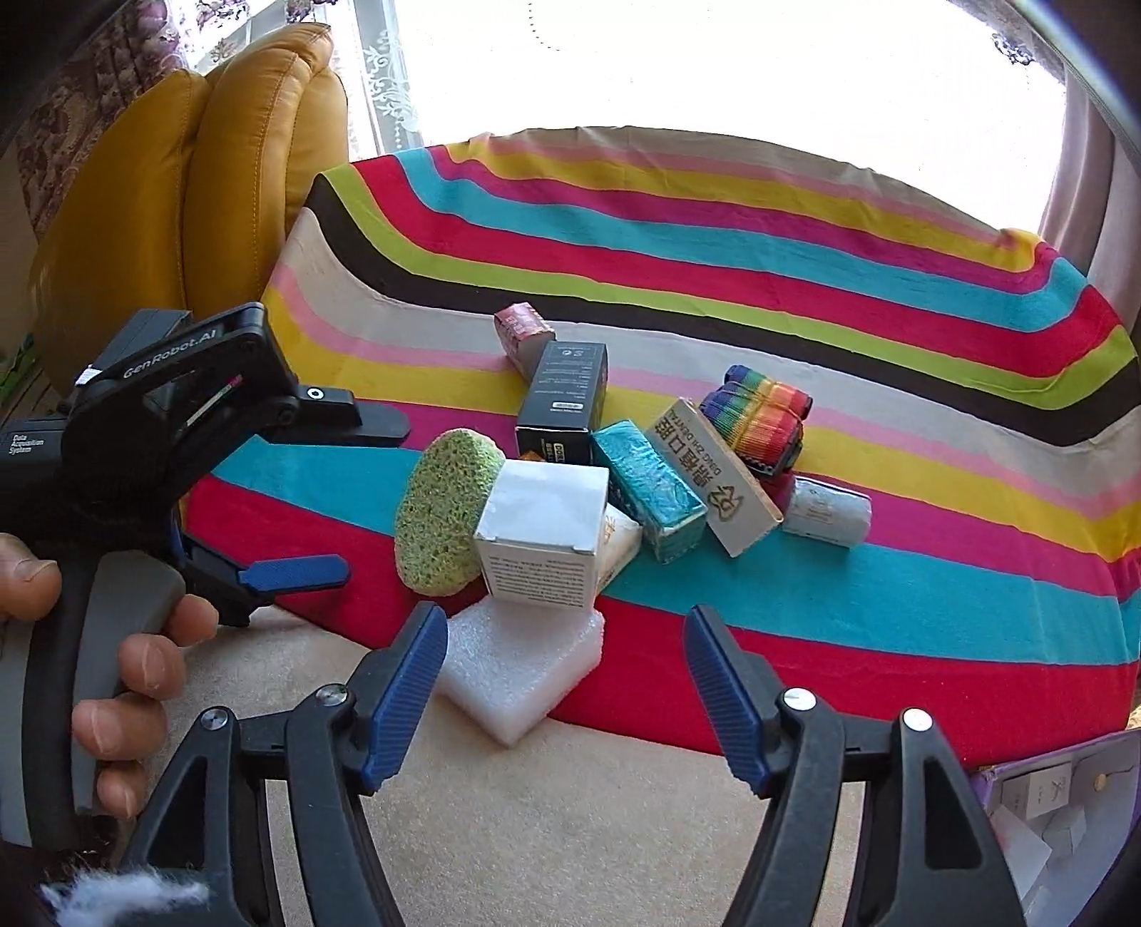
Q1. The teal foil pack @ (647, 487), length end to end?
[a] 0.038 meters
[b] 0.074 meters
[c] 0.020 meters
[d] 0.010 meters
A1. b

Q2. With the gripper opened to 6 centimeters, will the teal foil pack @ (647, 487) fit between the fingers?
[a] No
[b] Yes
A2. b

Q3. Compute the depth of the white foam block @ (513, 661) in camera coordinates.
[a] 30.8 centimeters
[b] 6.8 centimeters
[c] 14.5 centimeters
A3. c

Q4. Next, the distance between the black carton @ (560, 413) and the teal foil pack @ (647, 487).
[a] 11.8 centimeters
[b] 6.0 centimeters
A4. b

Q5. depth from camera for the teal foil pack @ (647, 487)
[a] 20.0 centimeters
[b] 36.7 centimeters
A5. a

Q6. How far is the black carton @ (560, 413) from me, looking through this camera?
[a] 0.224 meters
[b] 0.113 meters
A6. a

